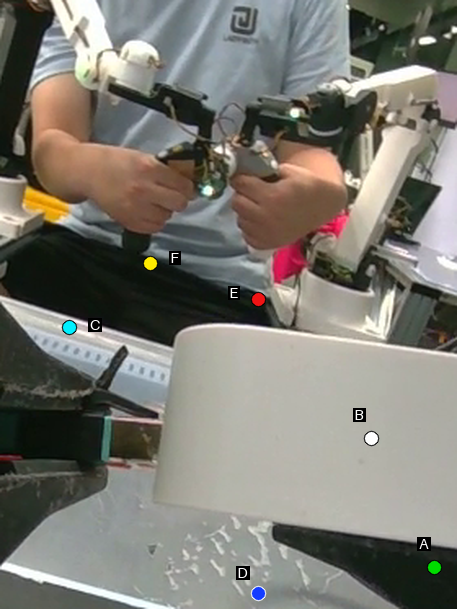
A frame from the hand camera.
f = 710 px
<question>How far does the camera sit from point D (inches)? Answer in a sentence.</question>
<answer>The distance from the camera to point D is 16.2 in.</answer>
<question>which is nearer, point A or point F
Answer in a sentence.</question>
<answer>In the comparison between point A and point F, the closer to the camera is point A.</answer>
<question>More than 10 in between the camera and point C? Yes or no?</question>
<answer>yes</answer>
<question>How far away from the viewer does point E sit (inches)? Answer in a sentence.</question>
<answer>The distance between the lens and point E is 46.1 in.</answer>
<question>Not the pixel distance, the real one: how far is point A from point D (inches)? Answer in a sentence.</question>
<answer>The actual distance between point A and point D is close to 12.7 in.</answer>
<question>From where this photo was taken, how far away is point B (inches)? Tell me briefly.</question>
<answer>Point B lies at roughly 3.4 in from the camera.</answer>
